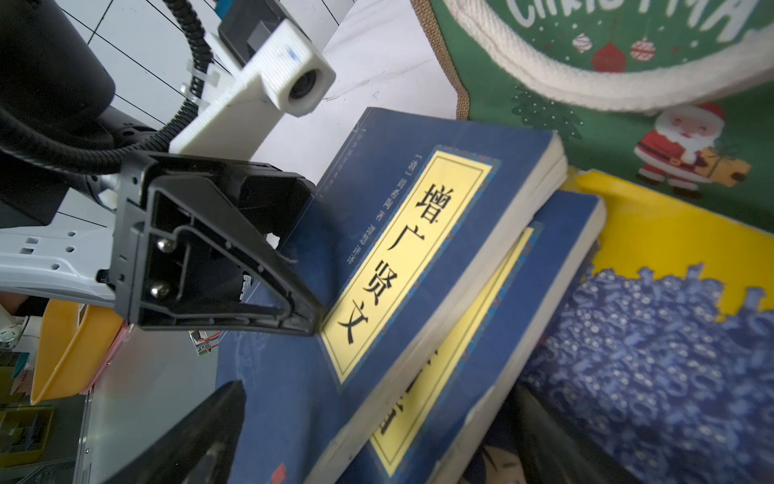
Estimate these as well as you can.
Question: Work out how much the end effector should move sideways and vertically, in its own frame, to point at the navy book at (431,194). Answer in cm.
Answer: right by 2.2 cm / up by 5.4 cm

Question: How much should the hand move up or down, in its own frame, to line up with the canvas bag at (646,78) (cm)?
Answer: up by 9.3 cm

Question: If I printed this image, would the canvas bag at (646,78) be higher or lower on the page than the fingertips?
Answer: higher

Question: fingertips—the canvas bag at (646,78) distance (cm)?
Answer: 13.5 cm

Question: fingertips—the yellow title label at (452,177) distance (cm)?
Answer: 8.2 cm

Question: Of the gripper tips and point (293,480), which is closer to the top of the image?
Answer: the gripper tips

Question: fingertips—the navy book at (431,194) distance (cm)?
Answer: 7.5 cm

